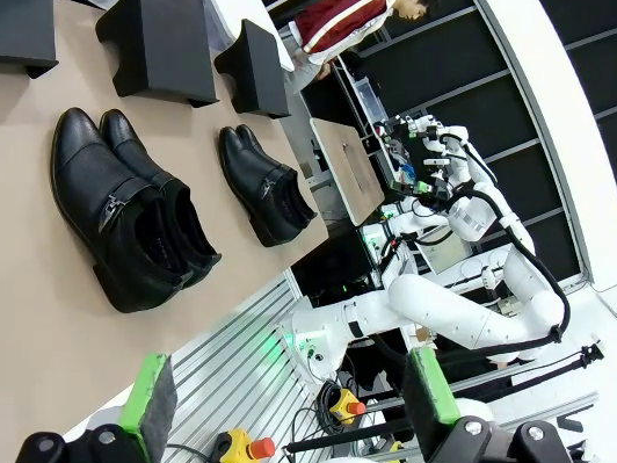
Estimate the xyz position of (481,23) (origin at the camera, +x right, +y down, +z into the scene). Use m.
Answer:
(1.937, -2.309, 4.019)

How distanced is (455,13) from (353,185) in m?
3.106

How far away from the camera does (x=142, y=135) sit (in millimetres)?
630

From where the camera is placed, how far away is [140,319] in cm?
49.3

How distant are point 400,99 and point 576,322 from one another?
309.2 cm

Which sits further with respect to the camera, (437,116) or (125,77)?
(437,116)

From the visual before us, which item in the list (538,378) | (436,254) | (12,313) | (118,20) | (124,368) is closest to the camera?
(12,313)

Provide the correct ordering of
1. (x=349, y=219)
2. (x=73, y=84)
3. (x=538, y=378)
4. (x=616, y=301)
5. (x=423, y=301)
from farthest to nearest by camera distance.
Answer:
(x=616, y=301)
(x=349, y=219)
(x=423, y=301)
(x=538, y=378)
(x=73, y=84)

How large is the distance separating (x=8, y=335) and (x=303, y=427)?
0.826 metres

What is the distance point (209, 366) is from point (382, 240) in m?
1.603

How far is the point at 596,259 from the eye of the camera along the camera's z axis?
3972mm

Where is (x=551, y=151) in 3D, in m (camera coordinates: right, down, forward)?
(2.655, -0.886, 4.020)

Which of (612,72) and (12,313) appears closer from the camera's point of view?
(12,313)

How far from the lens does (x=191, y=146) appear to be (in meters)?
0.758

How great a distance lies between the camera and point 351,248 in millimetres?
2146

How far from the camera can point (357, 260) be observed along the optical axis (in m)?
2.139

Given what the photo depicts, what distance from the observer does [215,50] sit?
42.28 inches

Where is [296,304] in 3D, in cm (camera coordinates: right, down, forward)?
(-3.5, 21.3, 121.3)

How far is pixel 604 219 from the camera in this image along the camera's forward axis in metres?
3.871

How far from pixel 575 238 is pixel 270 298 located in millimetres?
4429

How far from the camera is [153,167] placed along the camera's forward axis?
1.726 ft

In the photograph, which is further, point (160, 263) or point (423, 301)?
point (423, 301)

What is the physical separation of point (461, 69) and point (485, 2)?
2.698ft
